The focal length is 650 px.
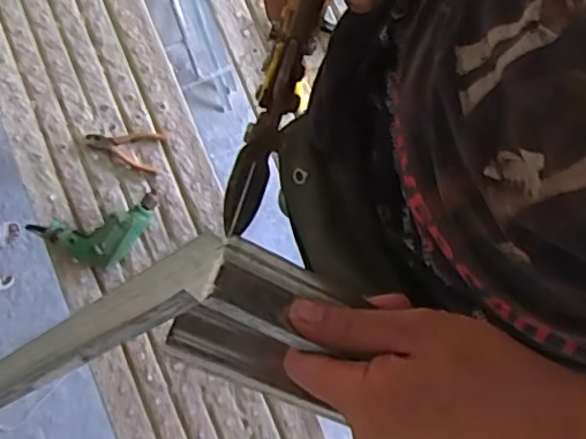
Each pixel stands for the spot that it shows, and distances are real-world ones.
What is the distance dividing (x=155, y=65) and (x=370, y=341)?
4.446 feet

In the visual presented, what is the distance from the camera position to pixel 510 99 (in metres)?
0.308

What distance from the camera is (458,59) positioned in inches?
13.47

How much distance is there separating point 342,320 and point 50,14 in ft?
5.002

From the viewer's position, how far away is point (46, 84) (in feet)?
5.086

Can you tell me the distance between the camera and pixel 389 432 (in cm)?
29.8

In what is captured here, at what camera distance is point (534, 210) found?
0.318m

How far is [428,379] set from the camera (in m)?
0.294

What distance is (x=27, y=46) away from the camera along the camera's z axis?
1566 millimetres

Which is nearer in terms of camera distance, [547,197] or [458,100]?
[547,197]

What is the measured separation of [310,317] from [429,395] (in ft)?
0.212

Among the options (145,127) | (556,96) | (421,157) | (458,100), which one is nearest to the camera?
(556,96)

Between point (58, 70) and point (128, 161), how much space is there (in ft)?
0.946

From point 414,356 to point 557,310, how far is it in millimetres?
110

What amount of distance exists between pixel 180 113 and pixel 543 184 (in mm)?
1286

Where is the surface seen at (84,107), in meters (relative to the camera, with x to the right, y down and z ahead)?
(-0.494, -0.265, 1.539)

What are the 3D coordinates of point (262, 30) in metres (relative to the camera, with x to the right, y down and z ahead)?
(-0.073, -0.449, 1.548)

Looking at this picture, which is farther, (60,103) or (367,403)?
(60,103)

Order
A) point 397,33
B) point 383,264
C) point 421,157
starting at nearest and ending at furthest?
1. point 421,157
2. point 397,33
3. point 383,264

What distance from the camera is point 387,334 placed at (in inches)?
12.03

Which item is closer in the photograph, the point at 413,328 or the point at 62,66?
the point at 413,328

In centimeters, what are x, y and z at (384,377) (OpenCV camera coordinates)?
(4.1, 7.1, 29.7)

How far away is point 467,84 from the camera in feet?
1.104
